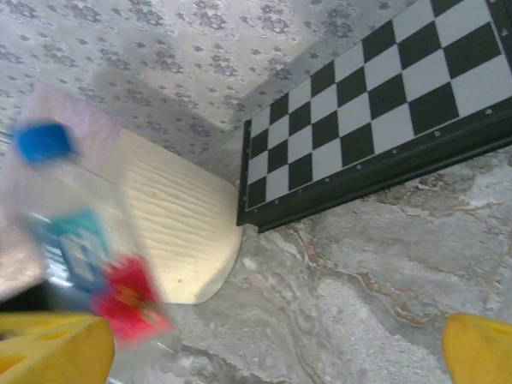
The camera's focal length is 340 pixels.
Suppose the image is cut down the middle and the two halves trade places. Would the blue cap at column 43, row 143 then sit in the right-hand half?

yes

Would packing the blue cap at column 43, row 143 away shrink the tally of items right of the gripper in the camera's view?

no

